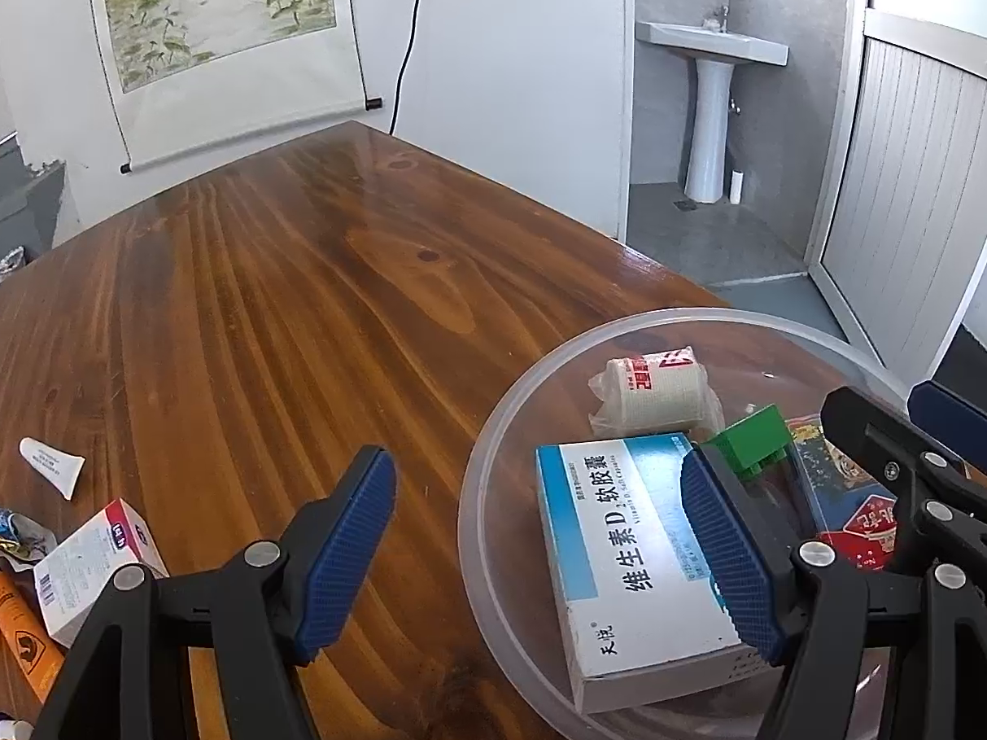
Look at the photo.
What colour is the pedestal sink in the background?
White.
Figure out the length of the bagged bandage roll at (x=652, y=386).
Approximately 2 inches.
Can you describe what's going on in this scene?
Black gripper fingers with blue ridged pads reach over a glossy brown wooden table. On the right, a clear round container holds a few items, including a box with Chinese writing and a wrapped roll, while more small items lie on the left side of the table. Behind are a white wall with a hanging scroll and an open doorway to a washroom.
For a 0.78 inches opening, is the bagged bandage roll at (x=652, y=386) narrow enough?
Nope.
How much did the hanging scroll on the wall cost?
I can't tell its price from the photo.
